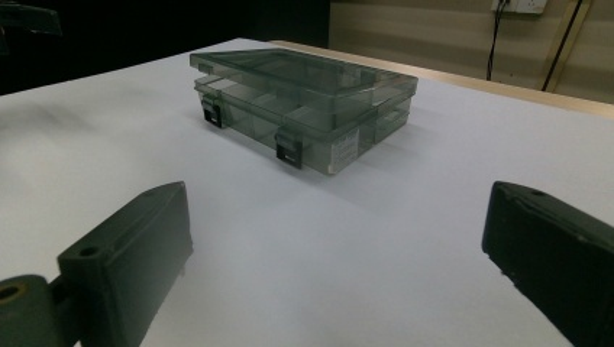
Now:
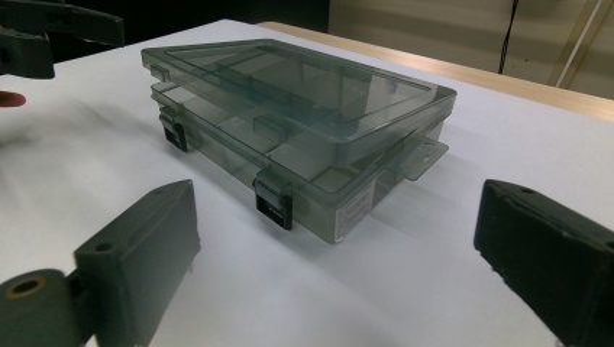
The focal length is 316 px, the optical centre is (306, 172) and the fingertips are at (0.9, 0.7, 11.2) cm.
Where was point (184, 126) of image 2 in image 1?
[221, 108]
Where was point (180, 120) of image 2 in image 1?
[218, 103]
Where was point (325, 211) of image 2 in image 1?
[324, 148]
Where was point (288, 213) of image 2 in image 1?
[299, 154]
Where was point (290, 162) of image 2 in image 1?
[301, 119]
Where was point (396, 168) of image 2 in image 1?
[374, 124]
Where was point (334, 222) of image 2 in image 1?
[330, 155]
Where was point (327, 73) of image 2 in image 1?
[325, 70]
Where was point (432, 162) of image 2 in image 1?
[401, 124]
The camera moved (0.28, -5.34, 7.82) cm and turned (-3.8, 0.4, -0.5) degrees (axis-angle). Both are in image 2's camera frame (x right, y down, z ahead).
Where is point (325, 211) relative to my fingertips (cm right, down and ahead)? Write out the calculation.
Same point in image 1: (324, 148)
Lens distortion: small
Without the rotation = (324, 148) rotated by (3.8, -0.4, 0.5) degrees = (322, 127)
Shift in y = 127 - 211 = -84 px
Pixels from centre = 127 - 172 = -45 px
Depth = (focal length * move down - pixels from centre * move ahead) / shift = (316 * (-5.34) - (-45) * 7.82) / (-84) = (-1687.44 - (-351.9)) / (-84) = -1335.54 / (-84) = 15.9 cm
Right of the camera = (x - centre x) * depth / focal length = (325 - 306) * 15.9 / 316 = 1.0 cm
Down from the camera = (y - centre y) * depth / focal length = (211 - 172) * 15.9 / 316 = 2.0 cm
Offset = (right, down, depth) - fingertips = (1.0, 2.0, 15.9) - (0.9, 0.7, 11.2) = (0.1, 1.3, 4.7) cm
Between the fingers? no
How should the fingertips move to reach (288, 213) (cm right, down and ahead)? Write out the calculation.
Same point in image 1: (299, 154)
Lens distortion: small
Without the rotation = (299, 154) rotated by (3.8, -0.4, 0.5) degrees = (297, 133)
Shift in y = 133 - 213 = -80 px
Pixels from centre = 133 - 172 = -39 px
Depth = (focal length * move down - pixels from centre * move ahead) / shift = (316 * (-5.34) - (-39) * 7.82) / (-80) = (-1687.44 - (-304.98)) / (-80) = -1382.46 / (-80) = 17.3 cm
Right of the camera = (x - centre x) * depth / focal length = (288 - 306) * 17.3 / 316 = -1.0 cm
Down from the camera = (y - centre y) * depth / focal length = (213 - 172) * 17.3 / 316 = 2.2 cm
Offset = (right, down, depth) - fingertips = (-1.0, 2.2, 17.3) - (0.9, 0.7, 11.2) = (-1.9, 1.5, 6.1) cm
Between the fingers? no
